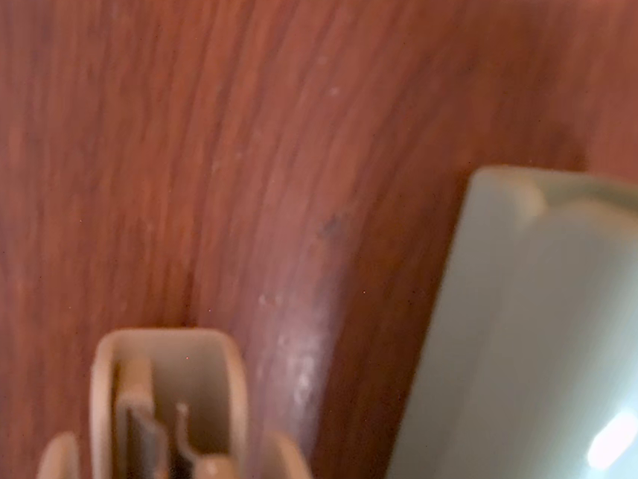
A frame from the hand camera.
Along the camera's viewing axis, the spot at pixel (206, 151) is 3.0 inches out.
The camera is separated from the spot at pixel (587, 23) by 3.4 inches.
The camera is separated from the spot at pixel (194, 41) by 2.8 inches.
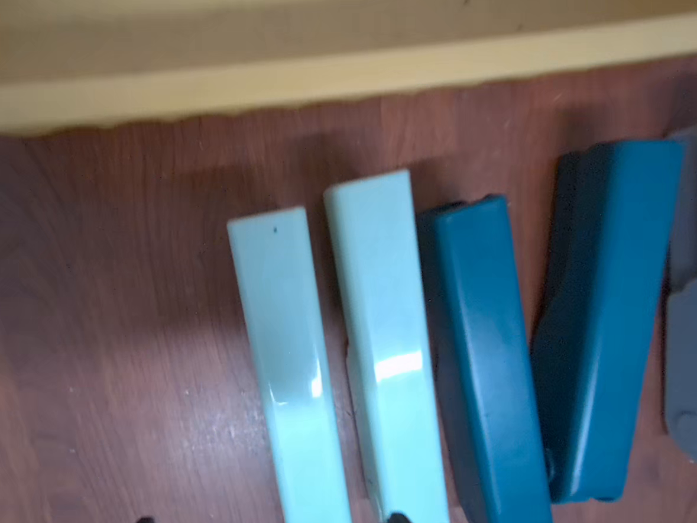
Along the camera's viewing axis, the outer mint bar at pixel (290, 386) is 5.5 inches out.
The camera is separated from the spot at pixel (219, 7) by 6.0 inches.
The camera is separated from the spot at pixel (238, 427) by 6.6 inches.
